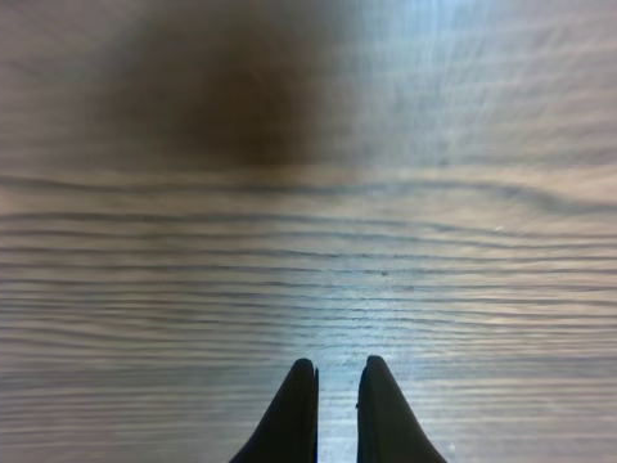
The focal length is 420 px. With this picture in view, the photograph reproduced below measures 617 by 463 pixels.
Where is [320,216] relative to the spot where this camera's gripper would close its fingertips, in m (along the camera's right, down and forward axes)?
(-0.001, -0.039, 0.038)

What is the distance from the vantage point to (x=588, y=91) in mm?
117

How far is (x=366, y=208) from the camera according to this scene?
0.433 ft

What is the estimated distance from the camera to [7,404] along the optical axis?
6.43 inches

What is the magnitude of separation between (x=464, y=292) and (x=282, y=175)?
7.5 cm

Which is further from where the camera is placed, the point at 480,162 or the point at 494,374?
the point at 494,374

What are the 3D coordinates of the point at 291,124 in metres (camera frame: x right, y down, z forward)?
(-0.005, -0.031, 0.122)

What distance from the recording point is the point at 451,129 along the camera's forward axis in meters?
0.12

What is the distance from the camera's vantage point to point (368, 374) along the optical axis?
3.33 inches

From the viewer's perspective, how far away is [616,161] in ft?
0.41

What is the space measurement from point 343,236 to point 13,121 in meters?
0.10

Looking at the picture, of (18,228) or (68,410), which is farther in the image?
(68,410)

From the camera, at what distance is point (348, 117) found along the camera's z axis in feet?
0.40

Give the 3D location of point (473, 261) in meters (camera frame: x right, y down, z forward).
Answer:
(0.056, 0.010, 0.139)

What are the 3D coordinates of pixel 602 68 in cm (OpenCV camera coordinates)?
(8.5, -4.7, 11.5)

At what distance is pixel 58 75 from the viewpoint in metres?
0.12

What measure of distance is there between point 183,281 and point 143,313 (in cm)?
2.0

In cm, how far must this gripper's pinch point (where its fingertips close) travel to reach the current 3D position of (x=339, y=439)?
9.1

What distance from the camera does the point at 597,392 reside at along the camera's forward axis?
16.0 cm

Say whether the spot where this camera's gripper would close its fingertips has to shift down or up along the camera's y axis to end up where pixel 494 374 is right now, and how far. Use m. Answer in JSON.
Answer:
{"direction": "down", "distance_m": 0.021}

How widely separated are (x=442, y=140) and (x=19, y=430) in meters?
0.19

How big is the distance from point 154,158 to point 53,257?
50mm

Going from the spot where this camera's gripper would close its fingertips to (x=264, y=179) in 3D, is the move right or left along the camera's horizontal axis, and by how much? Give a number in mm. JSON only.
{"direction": "left", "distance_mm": 18}

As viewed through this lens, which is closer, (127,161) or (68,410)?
(127,161)

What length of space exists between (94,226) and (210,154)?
4.5 centimetres
